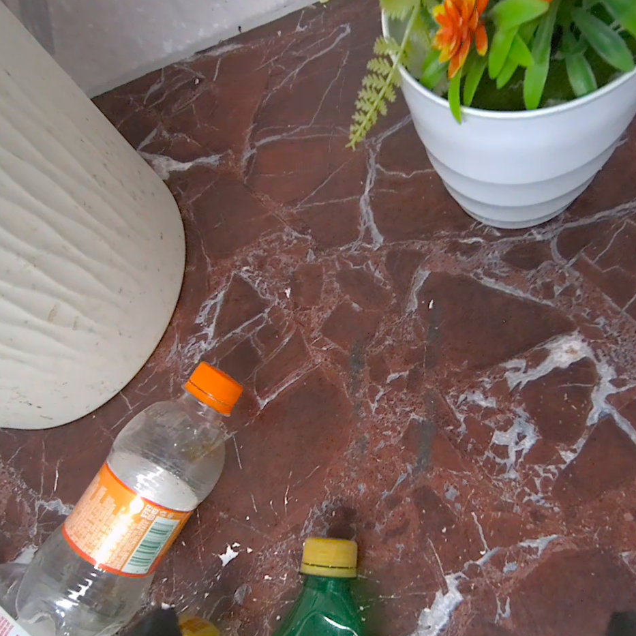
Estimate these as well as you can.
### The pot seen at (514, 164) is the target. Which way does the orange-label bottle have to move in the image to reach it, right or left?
right

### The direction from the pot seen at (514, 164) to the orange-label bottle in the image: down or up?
down

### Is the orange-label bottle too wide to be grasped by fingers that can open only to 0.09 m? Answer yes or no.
No.

